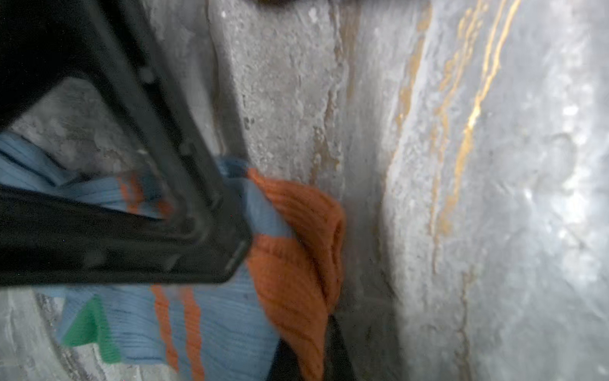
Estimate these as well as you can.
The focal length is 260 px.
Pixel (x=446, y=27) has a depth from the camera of 6.5 cm.
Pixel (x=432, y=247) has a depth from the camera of 7.7 cm.
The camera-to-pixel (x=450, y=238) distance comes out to 7.4 cm.
